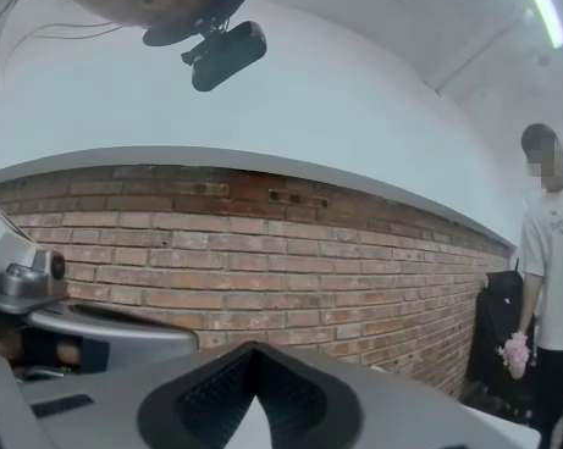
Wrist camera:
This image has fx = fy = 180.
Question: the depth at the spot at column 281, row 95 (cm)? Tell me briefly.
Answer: Measured from the camera, the spot at column 281, row 95 is 59.2 cm away.

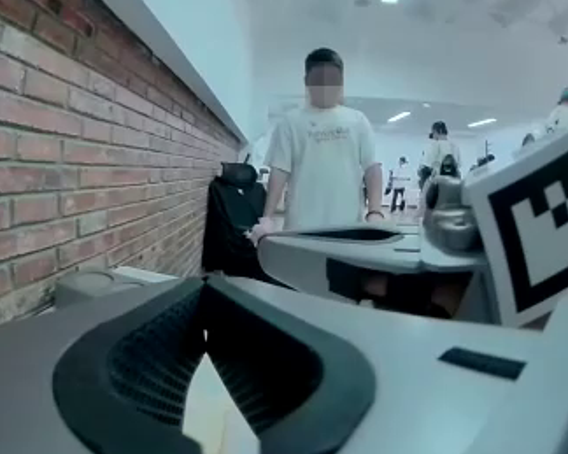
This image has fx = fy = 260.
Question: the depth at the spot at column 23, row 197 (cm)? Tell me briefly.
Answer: Measured from the camera, the spot at column 23, row 197 is 31.0 cm away.

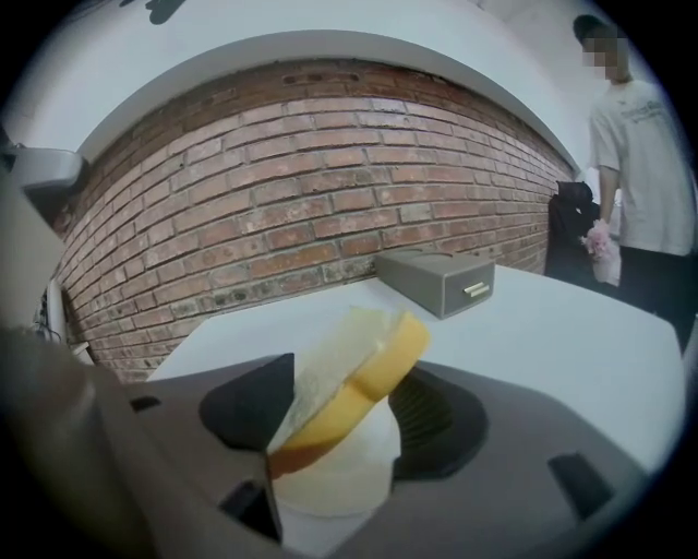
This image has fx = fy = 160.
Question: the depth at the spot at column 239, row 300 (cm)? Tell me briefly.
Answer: Measured from the camera, the spot at column 239, row 300 is 39.4 cm away.

